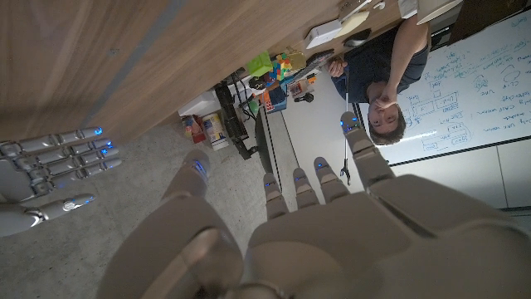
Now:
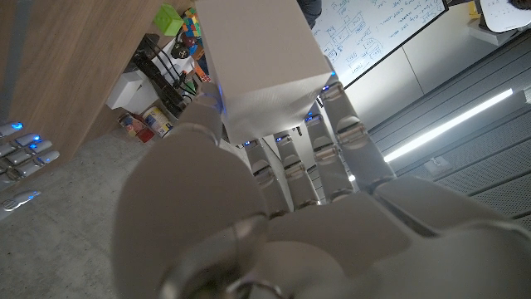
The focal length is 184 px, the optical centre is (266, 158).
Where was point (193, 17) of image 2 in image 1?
[283, 62]
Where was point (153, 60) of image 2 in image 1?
[230, 86]
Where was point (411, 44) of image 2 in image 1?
[509, 148]
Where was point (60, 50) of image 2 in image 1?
[156, 78]
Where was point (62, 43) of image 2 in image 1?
[160, 74]
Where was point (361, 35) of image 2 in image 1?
[448, 115]
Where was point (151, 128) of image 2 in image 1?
[205, 132]
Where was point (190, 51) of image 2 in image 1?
[267, 84]
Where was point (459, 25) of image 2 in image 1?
out of view
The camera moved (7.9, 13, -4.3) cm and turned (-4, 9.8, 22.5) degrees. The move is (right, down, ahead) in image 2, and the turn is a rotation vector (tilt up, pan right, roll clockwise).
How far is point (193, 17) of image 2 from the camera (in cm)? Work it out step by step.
In image 1: (283, 62)
Lens distortion: small, but non-square pixels can throw off triangulation
Depth by eye ≈ 63.7 cm
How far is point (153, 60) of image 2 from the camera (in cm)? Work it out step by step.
In image 1: (230, 86)
Lens distortion: small, but non-square pixels can throw off triangulation
Depth by eye ≈ 70.6 cm
